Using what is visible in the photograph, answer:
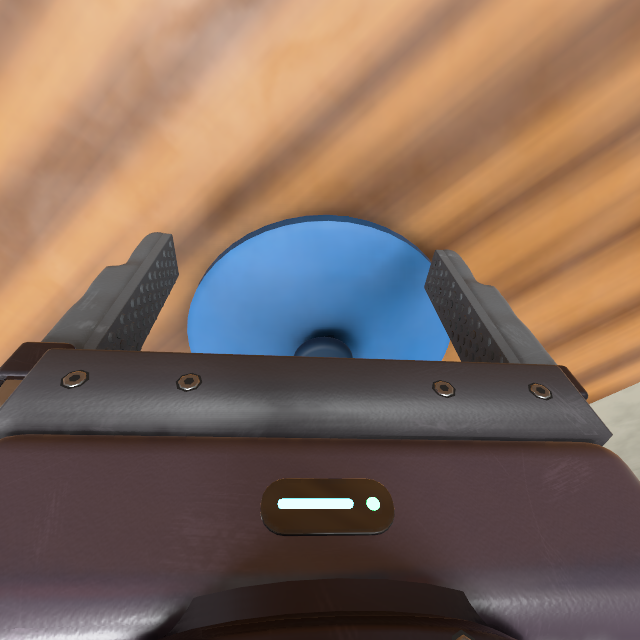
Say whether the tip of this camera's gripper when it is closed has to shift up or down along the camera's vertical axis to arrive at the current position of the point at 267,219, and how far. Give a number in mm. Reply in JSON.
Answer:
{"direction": "up", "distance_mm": 26}

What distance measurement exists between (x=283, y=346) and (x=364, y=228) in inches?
3.43

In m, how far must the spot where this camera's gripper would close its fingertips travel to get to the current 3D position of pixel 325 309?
0.054

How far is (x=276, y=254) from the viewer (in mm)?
190

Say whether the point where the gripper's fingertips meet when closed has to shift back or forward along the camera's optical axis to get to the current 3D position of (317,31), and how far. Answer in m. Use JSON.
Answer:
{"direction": "back", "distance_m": 0.018}

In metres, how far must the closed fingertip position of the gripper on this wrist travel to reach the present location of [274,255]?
0.034

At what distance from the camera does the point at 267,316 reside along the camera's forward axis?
213mm

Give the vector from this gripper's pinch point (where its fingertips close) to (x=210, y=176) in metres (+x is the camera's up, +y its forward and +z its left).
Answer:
(0.043, 0.013, 0.046)

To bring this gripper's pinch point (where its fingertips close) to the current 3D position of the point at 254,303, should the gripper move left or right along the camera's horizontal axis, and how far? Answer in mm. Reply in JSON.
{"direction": "left", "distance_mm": 31}

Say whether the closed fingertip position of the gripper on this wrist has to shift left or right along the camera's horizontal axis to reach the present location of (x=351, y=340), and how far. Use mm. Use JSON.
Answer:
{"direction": "right", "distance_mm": 25}

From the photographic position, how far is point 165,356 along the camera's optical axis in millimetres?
75

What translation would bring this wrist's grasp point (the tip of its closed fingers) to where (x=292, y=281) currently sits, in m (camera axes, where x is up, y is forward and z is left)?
(-0.005, 0.038, 0.009)

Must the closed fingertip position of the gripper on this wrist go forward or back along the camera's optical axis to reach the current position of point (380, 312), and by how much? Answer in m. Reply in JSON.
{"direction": "forward", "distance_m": 0.053}

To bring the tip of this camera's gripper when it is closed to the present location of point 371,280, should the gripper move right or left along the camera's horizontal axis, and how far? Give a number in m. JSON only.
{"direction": "right", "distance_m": 0.034}

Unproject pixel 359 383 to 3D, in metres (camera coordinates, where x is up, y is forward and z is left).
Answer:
(-0.013, 0.074, -0.008)

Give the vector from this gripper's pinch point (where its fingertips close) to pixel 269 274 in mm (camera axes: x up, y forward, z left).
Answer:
(-1, 35, 21)

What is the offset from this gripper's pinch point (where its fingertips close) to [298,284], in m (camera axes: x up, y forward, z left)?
(-0.006, 0.039, 0.006)

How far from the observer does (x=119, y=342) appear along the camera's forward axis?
10.7 centimetres

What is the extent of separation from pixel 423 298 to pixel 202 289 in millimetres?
124

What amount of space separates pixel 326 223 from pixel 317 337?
0.065m
